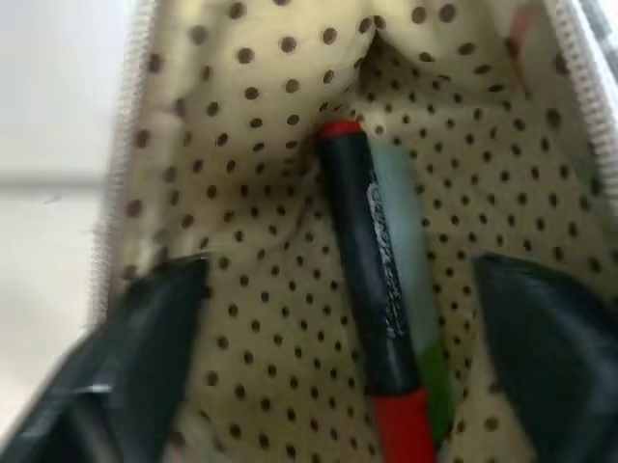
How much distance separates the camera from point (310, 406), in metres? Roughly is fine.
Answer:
about 0.12 metres
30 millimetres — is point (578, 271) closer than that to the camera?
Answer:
nope
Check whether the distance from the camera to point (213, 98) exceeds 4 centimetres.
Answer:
yep
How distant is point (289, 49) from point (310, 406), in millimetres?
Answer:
about 102 millimetres
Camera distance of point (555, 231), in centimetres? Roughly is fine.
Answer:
about 8 centimetres
